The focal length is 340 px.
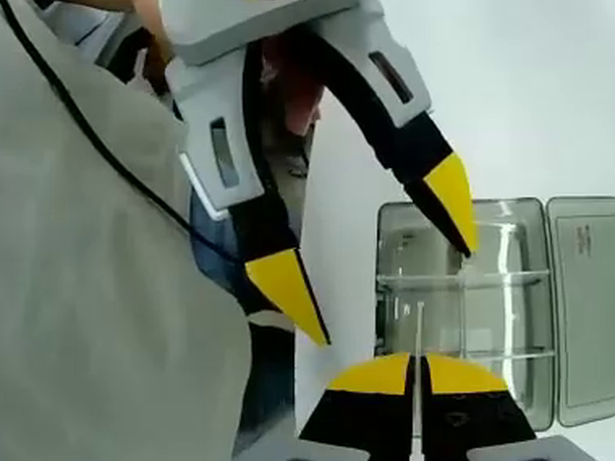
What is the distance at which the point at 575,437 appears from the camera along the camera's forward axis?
0.541 feet

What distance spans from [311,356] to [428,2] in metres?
0.423

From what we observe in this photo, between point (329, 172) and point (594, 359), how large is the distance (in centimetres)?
27.6

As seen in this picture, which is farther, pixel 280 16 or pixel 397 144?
pixel 397 144

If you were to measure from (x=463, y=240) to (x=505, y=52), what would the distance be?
0.897 ft

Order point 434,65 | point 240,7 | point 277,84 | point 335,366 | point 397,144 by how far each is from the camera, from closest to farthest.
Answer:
point 240,7, point 397,144, point 277,84, point 335,366, point 434,65

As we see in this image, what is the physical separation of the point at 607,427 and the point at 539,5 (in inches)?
18.45

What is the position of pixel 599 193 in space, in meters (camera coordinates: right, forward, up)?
(0.239, 0.206, 0.028)

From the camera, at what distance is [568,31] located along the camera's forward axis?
0.838ft

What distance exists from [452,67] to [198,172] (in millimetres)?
295

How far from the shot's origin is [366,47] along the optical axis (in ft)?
0.407

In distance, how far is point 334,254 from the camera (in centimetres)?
28.8

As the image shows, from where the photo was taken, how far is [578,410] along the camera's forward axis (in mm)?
152

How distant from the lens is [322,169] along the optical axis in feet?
1.045

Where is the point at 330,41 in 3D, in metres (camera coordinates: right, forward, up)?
(0.006, 0.123, 0.075)

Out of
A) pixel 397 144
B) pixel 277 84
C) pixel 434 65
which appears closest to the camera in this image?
pixel 397 144

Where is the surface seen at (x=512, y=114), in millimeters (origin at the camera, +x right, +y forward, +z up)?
(184, 259, 108)

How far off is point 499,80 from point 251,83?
0.271 m

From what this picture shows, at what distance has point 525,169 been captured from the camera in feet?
0.790

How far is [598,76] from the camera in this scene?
22.9cm

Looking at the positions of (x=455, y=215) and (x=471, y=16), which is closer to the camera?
(x=455, y=215)

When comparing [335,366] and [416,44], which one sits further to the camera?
[416,44]

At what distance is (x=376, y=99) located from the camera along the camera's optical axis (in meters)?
0.129
